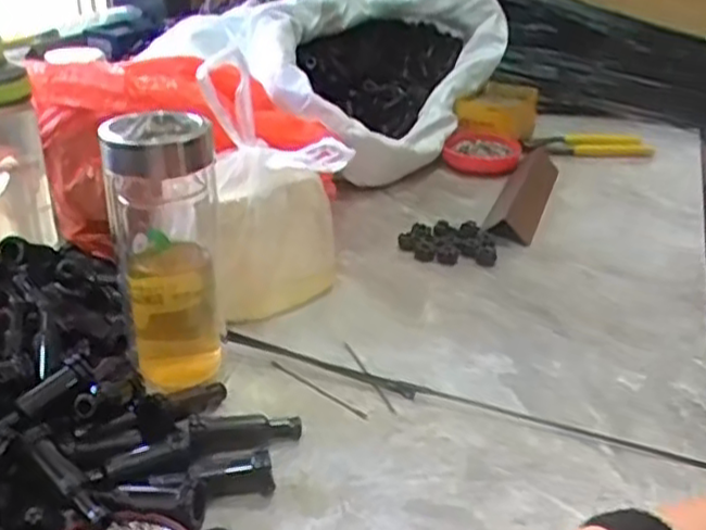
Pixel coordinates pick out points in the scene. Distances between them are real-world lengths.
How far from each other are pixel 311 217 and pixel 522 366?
0.195 m

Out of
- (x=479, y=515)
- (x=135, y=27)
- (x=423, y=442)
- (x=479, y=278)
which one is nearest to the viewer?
(x=479, y=515)

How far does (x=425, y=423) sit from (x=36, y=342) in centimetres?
24.4

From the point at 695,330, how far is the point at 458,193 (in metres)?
0.318

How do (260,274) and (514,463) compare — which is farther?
(260,274)

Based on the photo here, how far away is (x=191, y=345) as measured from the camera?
0.486 meters

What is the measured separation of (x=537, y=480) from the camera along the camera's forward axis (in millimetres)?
434

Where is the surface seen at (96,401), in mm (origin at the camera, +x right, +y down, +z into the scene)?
(-144, 77, 422)

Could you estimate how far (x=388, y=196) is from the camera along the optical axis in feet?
2.540

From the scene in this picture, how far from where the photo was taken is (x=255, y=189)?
0.545 metres

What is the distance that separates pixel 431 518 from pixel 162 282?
211 mm

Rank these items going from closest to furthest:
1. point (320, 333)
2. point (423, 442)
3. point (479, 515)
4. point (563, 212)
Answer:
1. point (479, 515)
2. point (423, 442)
3. point (320, 333)
4. point (563, 212)

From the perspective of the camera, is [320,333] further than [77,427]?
Yes

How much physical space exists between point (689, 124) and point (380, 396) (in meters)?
0.752

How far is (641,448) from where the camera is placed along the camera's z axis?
0.456 meters

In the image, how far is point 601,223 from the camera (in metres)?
0.733

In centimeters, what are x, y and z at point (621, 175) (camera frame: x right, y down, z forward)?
(30.8, -10.3, 86.0)

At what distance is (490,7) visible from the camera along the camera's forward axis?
36.88 inches

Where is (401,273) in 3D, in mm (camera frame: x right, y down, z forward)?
(42, 7, 652)

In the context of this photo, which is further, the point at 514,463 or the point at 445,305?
the point at 445,305

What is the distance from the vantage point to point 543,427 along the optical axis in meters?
0.470

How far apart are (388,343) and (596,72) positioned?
0.683m

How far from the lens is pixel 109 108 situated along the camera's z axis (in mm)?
585
